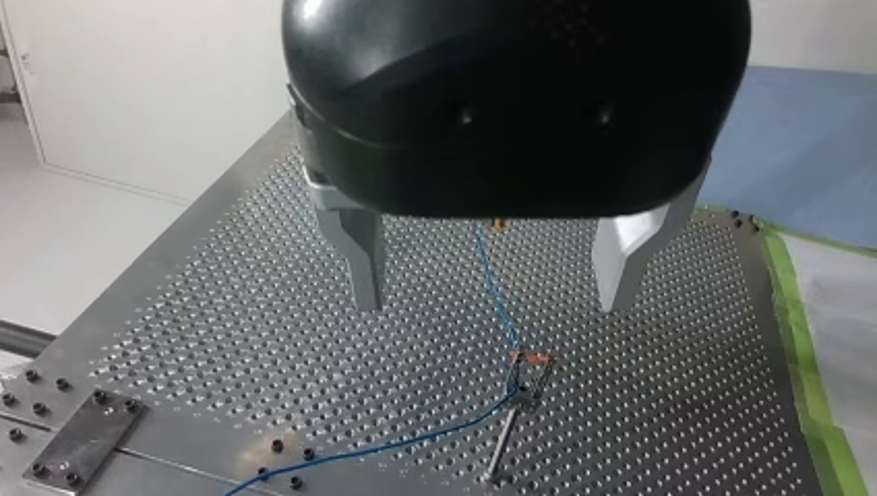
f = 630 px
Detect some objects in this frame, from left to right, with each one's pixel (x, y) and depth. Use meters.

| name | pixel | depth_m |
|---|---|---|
| metal rod | [15, 339] | 0.659 |
| metal plate | [77, 451] | 0.538 |
| metal plate | [243, 335] | 0.675 |
| metal rod | [493, 468] | 0.583 |
| green tape | [838, 472] | 0.662 |

